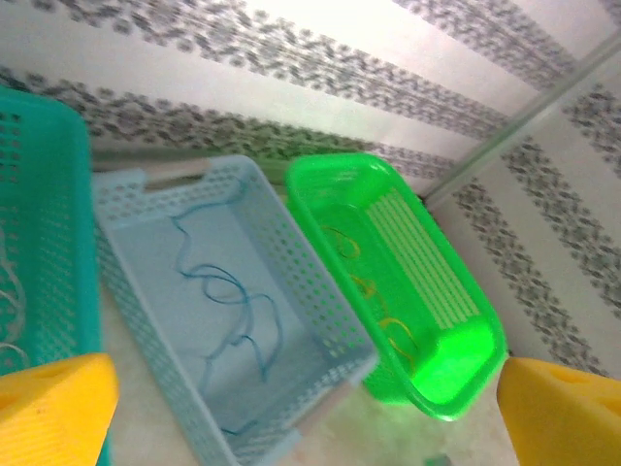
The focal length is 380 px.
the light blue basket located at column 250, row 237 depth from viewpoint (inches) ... 20.3
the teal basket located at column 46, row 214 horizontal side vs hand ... left
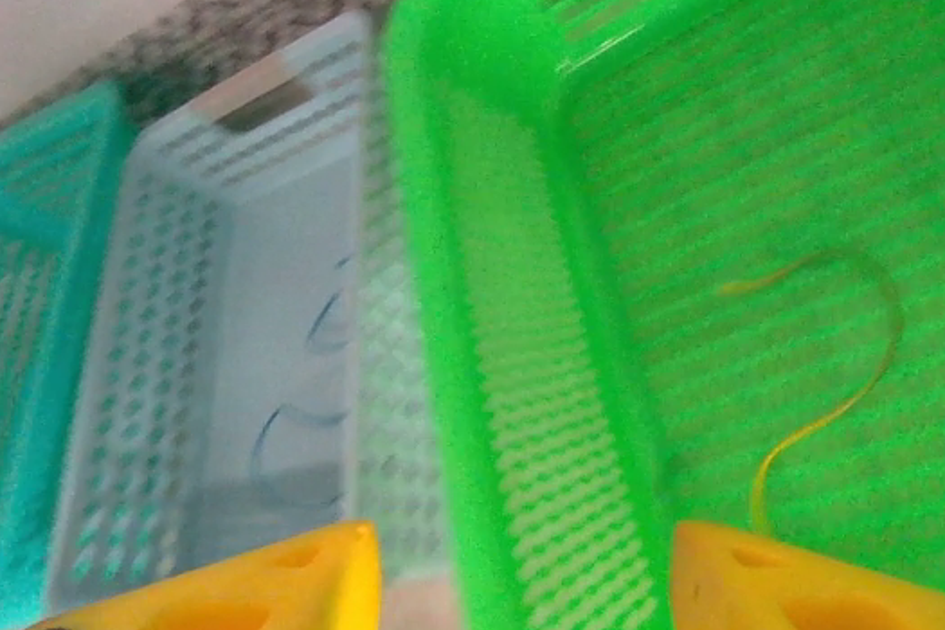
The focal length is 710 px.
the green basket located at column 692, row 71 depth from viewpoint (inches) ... 13.7
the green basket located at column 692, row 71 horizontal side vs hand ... right
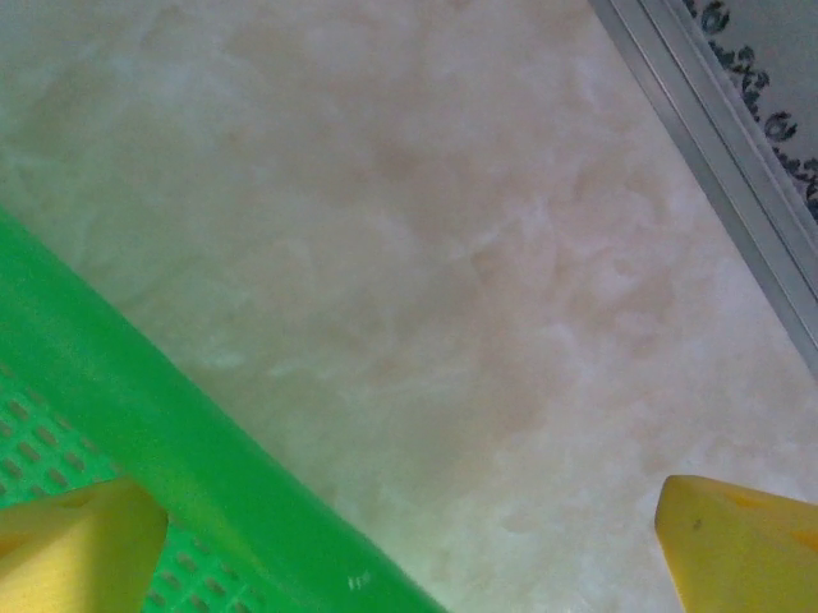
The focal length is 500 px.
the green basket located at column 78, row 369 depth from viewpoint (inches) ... 2.8
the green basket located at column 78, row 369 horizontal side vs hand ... left
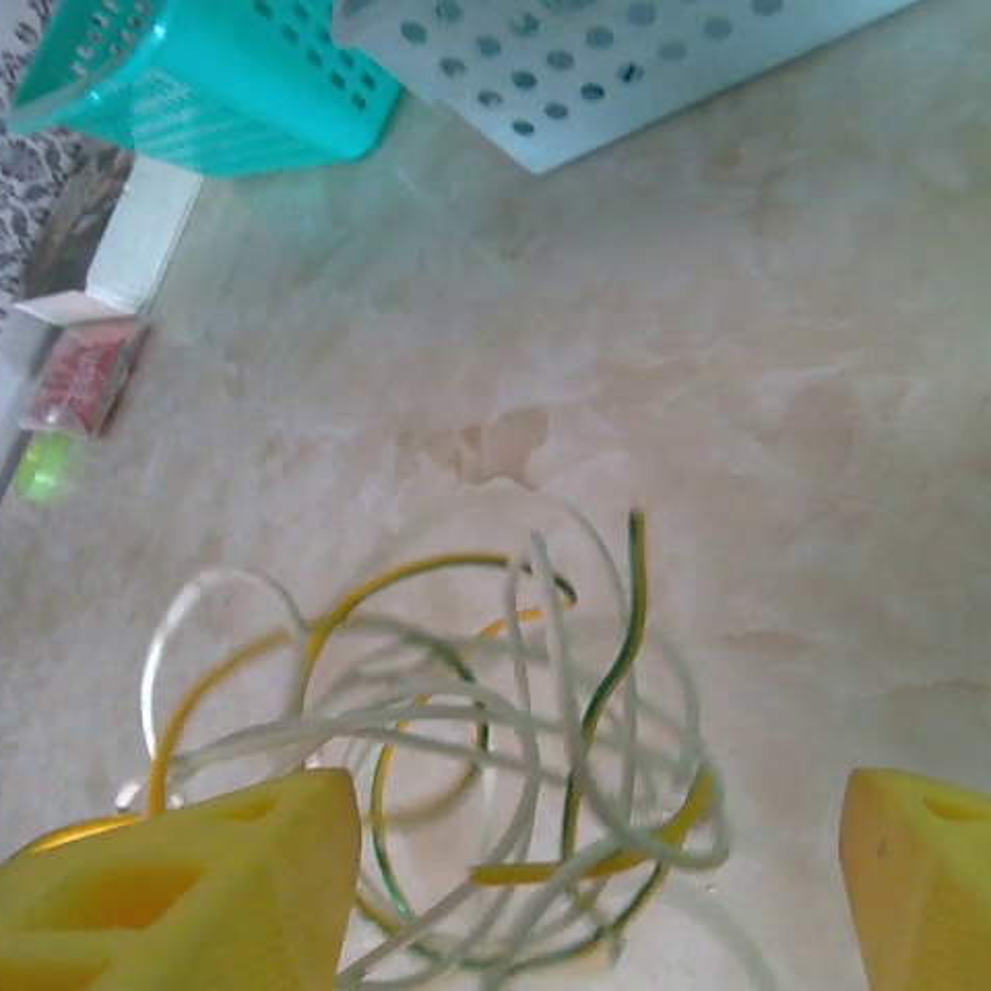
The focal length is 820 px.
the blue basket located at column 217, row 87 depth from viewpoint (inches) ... 12.7
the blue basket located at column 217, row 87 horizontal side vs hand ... left
